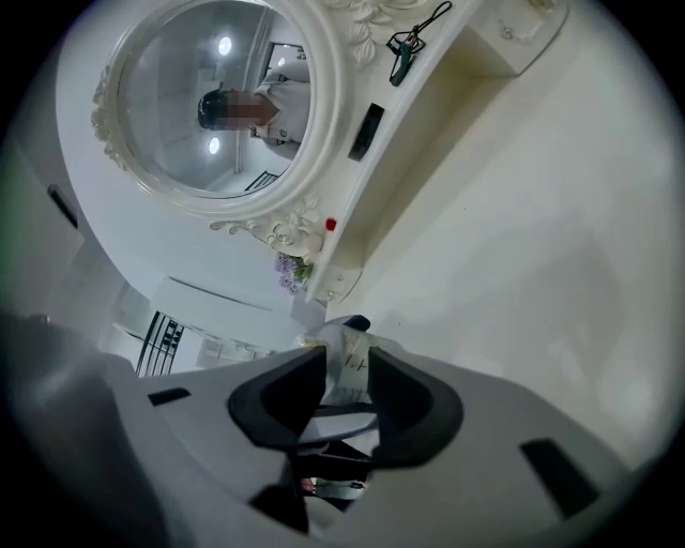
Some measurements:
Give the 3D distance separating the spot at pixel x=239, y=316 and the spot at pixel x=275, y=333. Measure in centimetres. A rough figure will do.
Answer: It's about 27 centimetres.
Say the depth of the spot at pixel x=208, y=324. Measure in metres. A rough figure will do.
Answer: It's about 0.82 metres away.
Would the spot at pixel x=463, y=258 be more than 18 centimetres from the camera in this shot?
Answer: no
